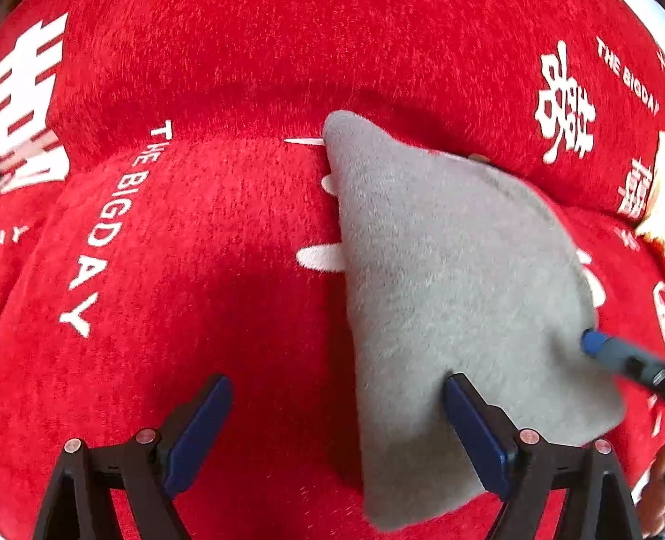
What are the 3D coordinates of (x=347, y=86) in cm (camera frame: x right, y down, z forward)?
(1.6, -19.9, 26.6)

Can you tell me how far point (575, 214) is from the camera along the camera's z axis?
40.2 centimetres

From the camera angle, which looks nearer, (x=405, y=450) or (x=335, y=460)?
(x=405, y=450)

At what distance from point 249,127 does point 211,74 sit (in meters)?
0.084

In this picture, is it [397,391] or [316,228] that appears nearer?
[397,391]

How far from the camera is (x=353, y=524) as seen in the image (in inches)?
3.68

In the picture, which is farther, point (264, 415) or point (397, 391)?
point (264, 415)

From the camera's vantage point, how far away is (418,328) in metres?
0.112

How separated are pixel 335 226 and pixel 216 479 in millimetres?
178

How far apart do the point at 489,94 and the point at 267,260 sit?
32.0 cm

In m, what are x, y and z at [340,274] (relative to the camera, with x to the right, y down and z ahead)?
(0.005, 0.003, 0.181)

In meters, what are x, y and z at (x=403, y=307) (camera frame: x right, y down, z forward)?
(0.029, 0.015, 0.117)

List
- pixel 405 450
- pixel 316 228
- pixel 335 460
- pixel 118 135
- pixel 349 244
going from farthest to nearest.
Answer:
pixel 118 135 → pixel 316 228 → pixel 349 244 → pixel 335 460 → pixel 405 450

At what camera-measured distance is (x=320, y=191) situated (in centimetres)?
23.9

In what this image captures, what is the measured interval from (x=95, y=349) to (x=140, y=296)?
0.046m

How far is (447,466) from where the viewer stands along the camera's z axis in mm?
82

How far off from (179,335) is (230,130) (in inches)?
10.38

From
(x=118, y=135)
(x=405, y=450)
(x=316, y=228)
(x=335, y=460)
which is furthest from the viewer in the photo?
(x=118, y=135)

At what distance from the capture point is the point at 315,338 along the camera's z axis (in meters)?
0.151

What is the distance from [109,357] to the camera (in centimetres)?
12.5

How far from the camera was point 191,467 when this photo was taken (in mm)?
65

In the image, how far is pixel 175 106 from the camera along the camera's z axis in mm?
266

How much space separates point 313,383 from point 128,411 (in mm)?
102
